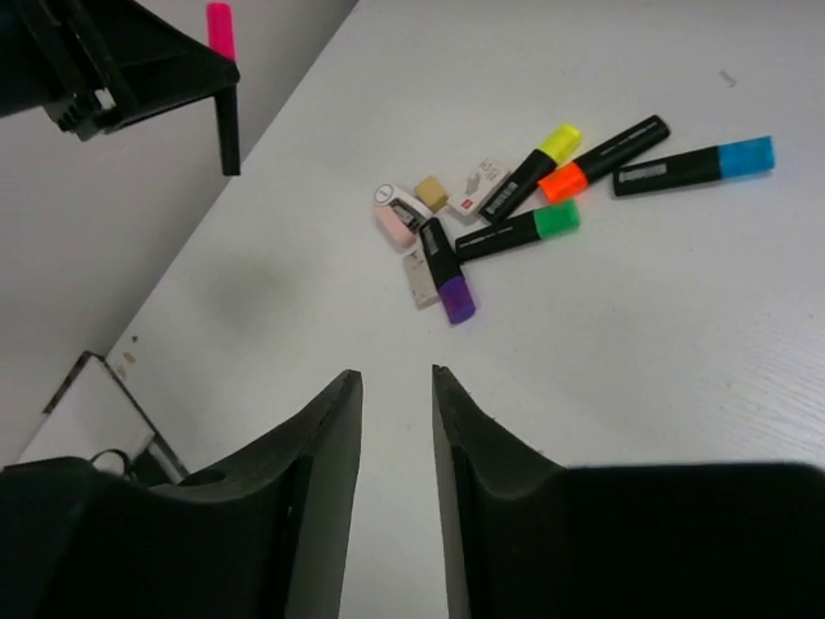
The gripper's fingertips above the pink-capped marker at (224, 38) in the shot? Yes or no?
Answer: No.
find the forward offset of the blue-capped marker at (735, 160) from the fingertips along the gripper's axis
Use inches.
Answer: 8.9 inches.
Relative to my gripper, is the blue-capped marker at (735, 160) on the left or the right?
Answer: Right.
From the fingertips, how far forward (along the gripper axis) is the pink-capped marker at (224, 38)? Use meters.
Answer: 0.255 meters.
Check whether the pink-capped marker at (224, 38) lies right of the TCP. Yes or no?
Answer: No.
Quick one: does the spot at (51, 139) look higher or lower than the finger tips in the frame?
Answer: Higher.
